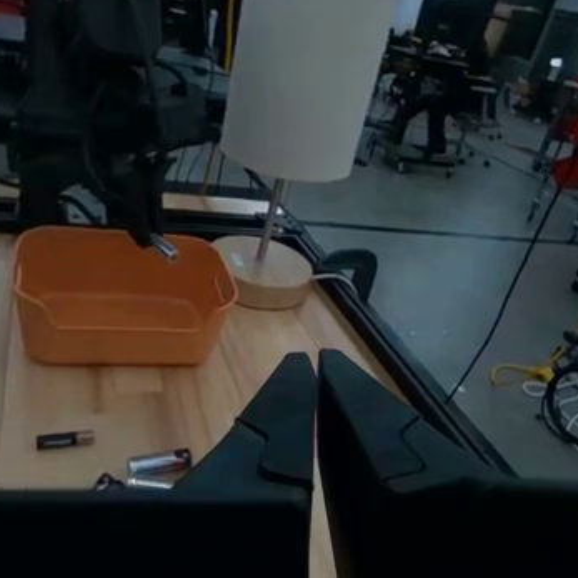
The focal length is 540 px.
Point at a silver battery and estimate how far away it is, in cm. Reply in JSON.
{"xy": [167, 462], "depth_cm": 41.8}
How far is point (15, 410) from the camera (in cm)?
44.1
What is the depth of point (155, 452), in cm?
43.3
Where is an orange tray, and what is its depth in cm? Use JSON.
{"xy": [119, 308], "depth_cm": 59.6}
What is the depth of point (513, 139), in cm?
519.8
